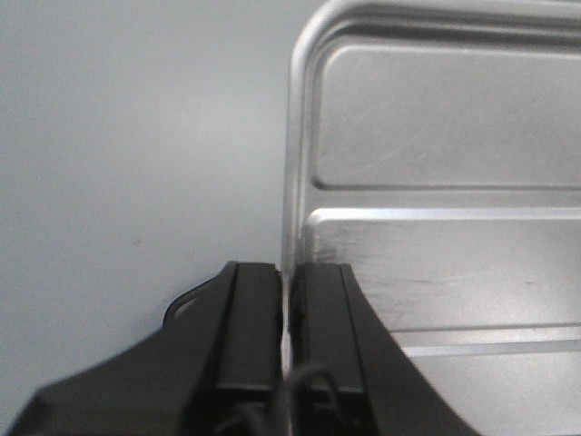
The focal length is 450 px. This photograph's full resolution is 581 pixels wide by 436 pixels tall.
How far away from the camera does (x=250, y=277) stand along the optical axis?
0.110 meters

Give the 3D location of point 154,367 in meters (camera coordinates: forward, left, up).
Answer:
(0.070, 0.019, -0.026)

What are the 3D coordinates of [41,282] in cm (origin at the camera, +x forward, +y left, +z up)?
(94.1, 49.7, -17.7)

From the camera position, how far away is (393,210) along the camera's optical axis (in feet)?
0.456

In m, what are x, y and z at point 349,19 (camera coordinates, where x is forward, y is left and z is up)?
(0.117, -0.018, 0.046)

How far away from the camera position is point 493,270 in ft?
0.487

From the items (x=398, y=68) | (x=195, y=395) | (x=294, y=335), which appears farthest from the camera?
(x=398, y=68)

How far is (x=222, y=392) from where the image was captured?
0.076 m

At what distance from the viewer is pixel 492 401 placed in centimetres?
16.0

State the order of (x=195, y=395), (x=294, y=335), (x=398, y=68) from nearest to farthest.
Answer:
(x=195, y=395)
(x=294, y=335)
(x=398, y=68)

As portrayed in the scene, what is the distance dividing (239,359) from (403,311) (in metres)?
0.083

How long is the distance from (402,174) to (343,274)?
0.043 metres

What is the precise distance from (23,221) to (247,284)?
0.989 m

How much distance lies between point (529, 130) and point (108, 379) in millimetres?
134

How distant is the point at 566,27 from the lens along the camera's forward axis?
0.416 ft

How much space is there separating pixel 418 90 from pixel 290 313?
7.4 centimetres

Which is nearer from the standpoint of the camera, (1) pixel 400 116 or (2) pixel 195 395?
(2) pixel 195 395

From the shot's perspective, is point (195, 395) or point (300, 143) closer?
point (195, 395)

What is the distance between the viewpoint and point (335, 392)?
0.073 metres

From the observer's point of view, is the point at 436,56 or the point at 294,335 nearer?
the point at 294,335

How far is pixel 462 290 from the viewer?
0.491ft

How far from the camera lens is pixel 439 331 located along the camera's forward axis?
0.153 meters
